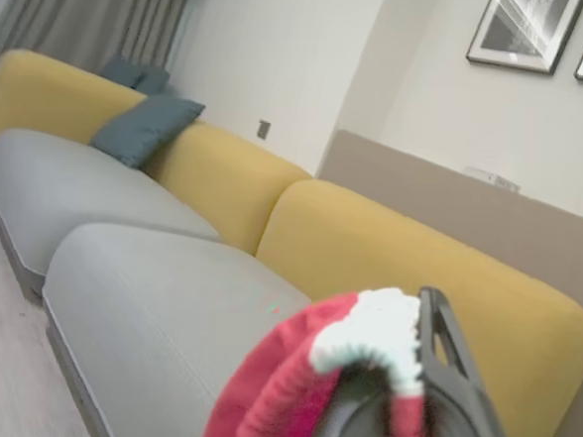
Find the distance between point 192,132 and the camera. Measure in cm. 251.8 cm
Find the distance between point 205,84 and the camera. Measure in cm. 331.7 cm
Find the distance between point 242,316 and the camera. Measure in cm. 114.1 cm
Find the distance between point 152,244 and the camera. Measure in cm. 144.2 cm
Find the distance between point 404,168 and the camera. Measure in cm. 178.3 cm
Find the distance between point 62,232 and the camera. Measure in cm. 165.6 cm
